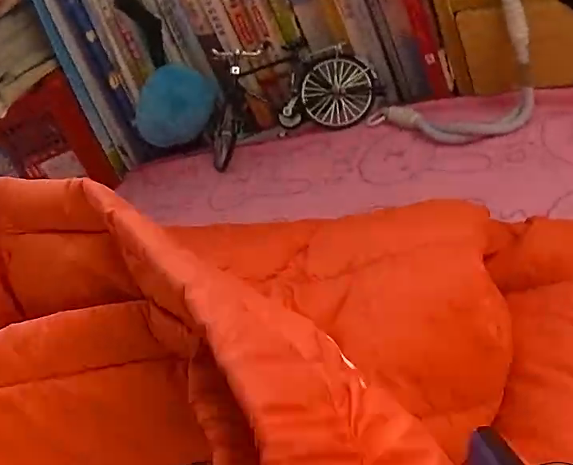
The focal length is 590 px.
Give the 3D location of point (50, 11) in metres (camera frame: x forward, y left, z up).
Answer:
(0.530, 0.237, 0.219)

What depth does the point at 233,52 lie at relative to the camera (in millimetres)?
527

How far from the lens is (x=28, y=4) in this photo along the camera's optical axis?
0.560 m

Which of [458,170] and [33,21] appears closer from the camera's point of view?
[458,170]

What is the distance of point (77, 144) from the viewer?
60.4 centimetres

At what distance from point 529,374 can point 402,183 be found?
0.243 meters

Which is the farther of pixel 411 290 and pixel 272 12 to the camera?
pixel 272 12

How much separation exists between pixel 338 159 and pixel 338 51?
0.109 m

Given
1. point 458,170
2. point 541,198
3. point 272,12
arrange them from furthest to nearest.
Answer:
point 272,12, point 458,170, point 541,198

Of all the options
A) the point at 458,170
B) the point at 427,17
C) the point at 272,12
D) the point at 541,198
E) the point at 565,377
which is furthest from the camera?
the point at 272,12

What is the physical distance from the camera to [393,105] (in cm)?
50.7

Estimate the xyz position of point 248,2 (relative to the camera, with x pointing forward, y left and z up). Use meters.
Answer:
(0.506, 0.039, 0.204)

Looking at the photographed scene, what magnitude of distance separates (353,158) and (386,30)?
12.4 centimetres

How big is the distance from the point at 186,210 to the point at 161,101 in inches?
4.20

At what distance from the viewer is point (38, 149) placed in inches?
25.02

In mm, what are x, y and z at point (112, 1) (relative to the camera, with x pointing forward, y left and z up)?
(521, 170, 218)

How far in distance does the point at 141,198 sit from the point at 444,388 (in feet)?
1.476

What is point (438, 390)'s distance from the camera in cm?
16.4

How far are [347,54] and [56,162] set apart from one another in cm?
34.4

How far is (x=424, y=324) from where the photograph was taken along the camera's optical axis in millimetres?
173

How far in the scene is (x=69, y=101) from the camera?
575mm

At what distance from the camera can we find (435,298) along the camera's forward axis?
0.585 feet
